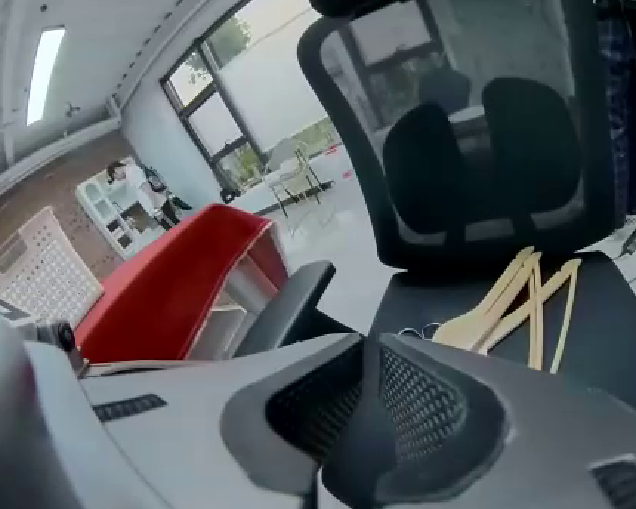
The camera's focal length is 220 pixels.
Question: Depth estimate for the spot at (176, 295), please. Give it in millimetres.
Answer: It's roughly 324 millimetres from the lens.

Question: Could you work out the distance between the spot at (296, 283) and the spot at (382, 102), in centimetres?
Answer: My estimate is 34.0 centimetres.

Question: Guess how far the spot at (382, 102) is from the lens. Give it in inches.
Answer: About 12.1 inches from the camera.

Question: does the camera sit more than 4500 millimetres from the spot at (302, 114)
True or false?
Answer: False

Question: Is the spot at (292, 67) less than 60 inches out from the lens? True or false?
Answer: False

